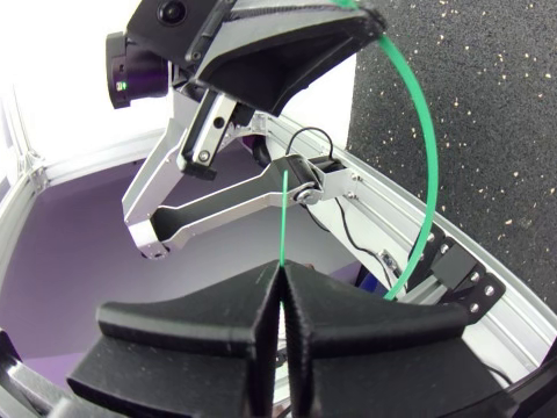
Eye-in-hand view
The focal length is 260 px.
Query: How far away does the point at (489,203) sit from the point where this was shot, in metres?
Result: 0.254 metres.
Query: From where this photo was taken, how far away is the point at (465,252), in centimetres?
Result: 27.2 centimetres.
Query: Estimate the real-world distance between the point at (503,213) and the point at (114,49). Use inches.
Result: 16.8 inches.
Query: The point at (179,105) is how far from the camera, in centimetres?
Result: 19.1 centimetres.
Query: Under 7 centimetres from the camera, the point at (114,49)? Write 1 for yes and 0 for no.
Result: 0
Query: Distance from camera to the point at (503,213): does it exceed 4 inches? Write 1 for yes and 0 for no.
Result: 1
